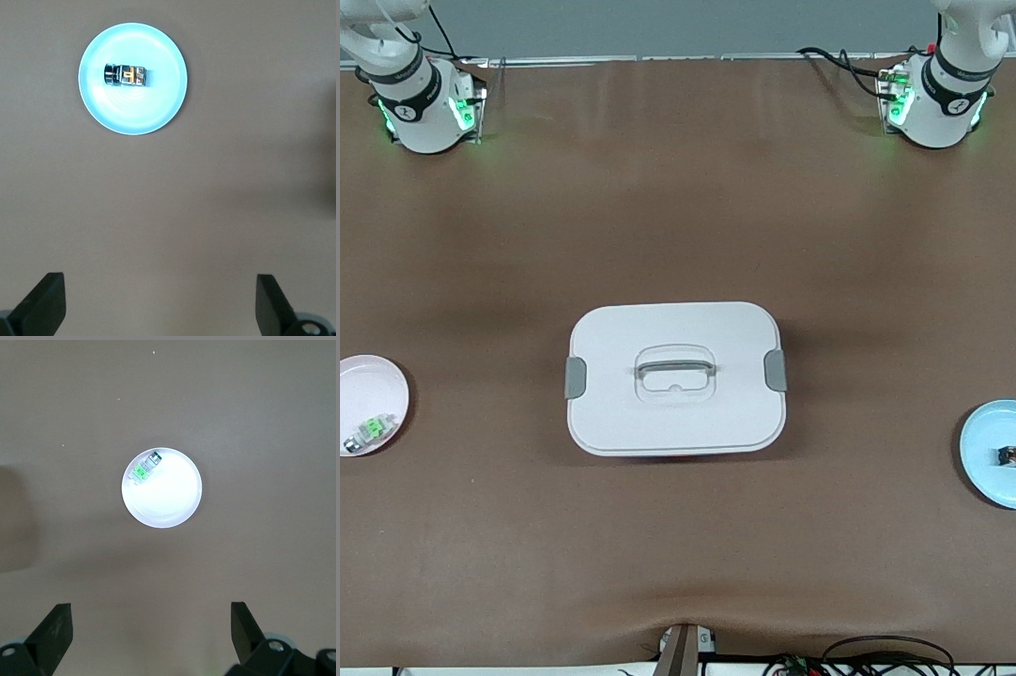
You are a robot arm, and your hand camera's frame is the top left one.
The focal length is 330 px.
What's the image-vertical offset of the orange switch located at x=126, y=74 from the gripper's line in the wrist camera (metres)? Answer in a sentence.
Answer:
Seen from the wrist camera, the orange switch located at x=126, y=74 sits off the gripper axis vertically, at 0.184 m up.
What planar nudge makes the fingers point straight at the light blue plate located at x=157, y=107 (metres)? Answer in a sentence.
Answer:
In the wrist camera view, aligning the jaws with the light blue plate located at x=157, y=107 takes a move of 0.031 m to the left and 0.135 m up.
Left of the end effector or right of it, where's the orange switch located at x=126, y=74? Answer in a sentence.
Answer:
The orange switch located at x=126, y=74 lies to the gripper's left.
